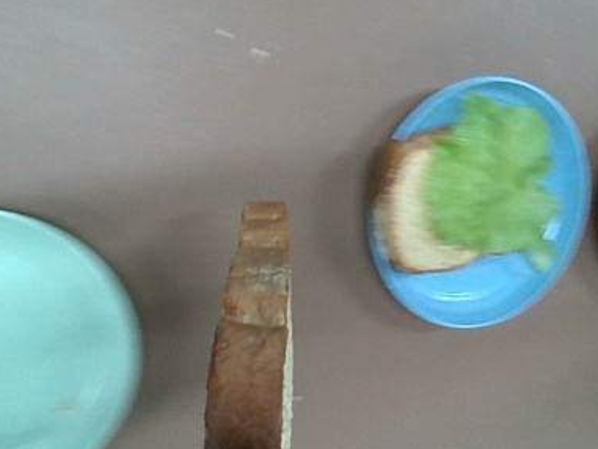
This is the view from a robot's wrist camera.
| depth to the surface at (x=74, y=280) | 15.5 in |
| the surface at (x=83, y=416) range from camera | 16.2 in |
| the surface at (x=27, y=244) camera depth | 14.9 in |
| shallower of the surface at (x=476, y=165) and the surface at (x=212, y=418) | the surface at (x=212, y=418) |
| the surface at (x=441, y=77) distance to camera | 18.8 in |
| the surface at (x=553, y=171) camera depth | 20.5 in |
